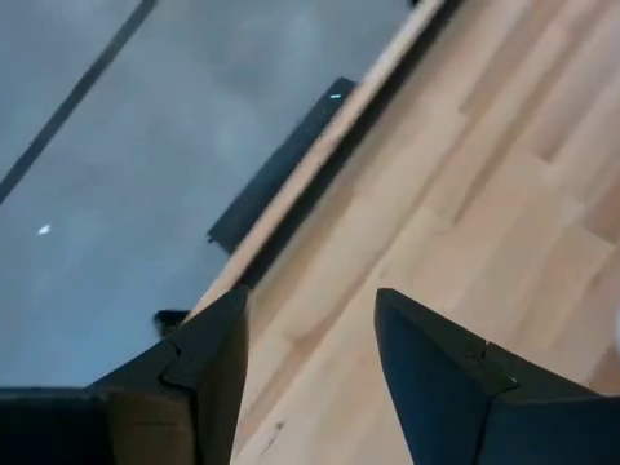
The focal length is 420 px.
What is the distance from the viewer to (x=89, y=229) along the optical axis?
1.484 meters

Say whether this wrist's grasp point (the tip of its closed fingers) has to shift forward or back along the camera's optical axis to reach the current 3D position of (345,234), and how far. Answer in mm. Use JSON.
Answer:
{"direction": "forward", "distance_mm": 372}

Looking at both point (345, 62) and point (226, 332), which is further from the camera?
point (345, 62)

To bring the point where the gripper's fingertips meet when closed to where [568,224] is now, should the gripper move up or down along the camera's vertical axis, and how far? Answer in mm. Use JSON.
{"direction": "up", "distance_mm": 29}

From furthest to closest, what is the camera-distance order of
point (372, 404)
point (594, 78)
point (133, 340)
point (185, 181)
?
point (185, 181)
point (133, 340)
point (594, 78)
point (372, 404)

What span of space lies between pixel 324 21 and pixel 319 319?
1381 mm

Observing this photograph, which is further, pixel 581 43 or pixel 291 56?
pixel 291 56

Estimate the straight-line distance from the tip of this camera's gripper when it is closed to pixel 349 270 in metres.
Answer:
0.366

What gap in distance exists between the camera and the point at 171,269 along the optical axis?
4.621ft

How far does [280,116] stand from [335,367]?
1.171 m

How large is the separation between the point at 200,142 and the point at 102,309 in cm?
68.5

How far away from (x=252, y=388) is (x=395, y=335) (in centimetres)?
40.5

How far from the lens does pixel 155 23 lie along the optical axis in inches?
64.63

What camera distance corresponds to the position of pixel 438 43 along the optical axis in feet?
1.697

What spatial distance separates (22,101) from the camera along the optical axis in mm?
1656

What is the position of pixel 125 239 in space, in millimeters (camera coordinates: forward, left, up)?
(1455, 661, -25)

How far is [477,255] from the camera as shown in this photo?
0.457 meters

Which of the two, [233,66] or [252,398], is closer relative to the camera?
[252,398]

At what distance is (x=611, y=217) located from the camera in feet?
1.465

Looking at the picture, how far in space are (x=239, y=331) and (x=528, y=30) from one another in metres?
0.561

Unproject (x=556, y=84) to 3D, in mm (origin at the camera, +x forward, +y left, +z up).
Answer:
(486, -275, 166)

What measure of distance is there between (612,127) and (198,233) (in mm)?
1198

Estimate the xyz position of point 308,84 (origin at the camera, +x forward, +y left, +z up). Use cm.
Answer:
(148.9, 0.9, 52.4)

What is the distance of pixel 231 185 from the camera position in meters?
1.445

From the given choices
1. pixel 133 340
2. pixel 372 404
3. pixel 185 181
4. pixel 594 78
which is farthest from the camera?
pixel 185 181

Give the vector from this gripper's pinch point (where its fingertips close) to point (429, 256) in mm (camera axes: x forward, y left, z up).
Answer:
(354, -126, -6)

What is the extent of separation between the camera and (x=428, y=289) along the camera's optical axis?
45.7 cm
